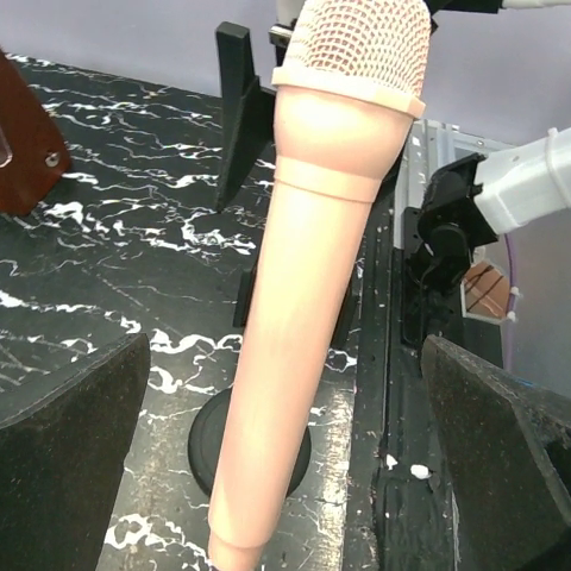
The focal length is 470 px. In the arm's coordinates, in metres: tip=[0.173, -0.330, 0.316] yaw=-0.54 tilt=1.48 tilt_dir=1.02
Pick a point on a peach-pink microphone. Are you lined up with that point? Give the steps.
Peach-pink microphone: pixel (349, 82)
Going straight down, the gripper lands at: (276, 375)
Error right in the image: about 0.009 m
Error up in the image: about 0.052 m
Image right, in the arm's axes = (cos(yaw), sin(yaw)) = (cos(-0.54), sin(-0.54)) = (0.858, -0.514)
Image up, in the arm's axes = (-sin(yaw), cos(yaw)) = (0.514, 0.858)
Move = error right * image right + error up * image up = 0.009 * (0.858, -0.514) + 0.052 * (0.514, 0.858) = (0.034, 0.040) m
Target = tip + move = (0.173, -0.330) + (0.034, 0.040) = (0.207, -0.290) m
Length of the move = sqrt(0.034^2 + 0.040^2) = 0.052 m
Lined up (within 0.02 m)? 0.052 >= 0.02, so no
